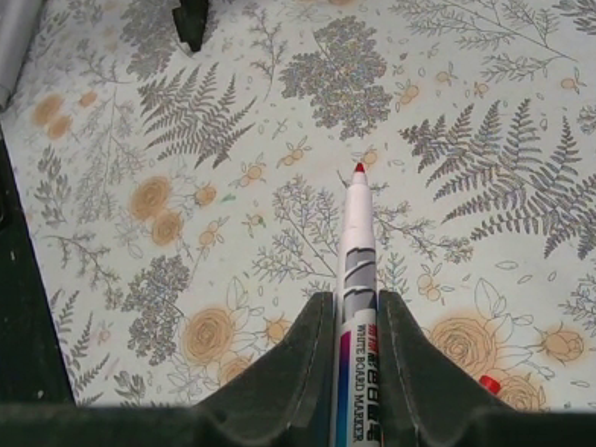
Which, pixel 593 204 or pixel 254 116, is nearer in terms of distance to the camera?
pixel 593 204

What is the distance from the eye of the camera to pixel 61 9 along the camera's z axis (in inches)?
28.91

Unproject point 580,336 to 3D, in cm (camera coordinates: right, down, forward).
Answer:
(14.7, 5.9, 29.6)

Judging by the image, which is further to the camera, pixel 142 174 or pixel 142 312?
pixel 142 174

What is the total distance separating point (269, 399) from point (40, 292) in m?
0.475

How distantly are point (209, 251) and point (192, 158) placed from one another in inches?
3.73

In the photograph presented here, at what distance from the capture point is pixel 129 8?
0.666 m

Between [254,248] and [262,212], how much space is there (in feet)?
0.095

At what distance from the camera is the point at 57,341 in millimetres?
476

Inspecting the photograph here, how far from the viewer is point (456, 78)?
0.413m

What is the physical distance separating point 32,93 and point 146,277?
1.064 ft

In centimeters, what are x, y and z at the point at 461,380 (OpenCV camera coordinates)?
(2.5, 2.4, 9.0)

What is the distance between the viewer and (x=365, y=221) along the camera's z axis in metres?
0.162

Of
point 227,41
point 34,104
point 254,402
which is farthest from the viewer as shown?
point 34,104

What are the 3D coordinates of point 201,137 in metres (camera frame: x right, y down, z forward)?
(-0.079, -0.071, 0.508)

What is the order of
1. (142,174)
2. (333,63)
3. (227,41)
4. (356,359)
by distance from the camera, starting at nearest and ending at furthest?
(356,359) < (333,63) < (142,174) < (227,41)

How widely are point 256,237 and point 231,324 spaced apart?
0.064 m

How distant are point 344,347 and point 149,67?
522mm

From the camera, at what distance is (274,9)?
0.547 m

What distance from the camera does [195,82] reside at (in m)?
0.549

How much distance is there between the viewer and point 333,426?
110 mm

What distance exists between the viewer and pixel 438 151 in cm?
39.1

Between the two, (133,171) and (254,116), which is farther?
(133,171)
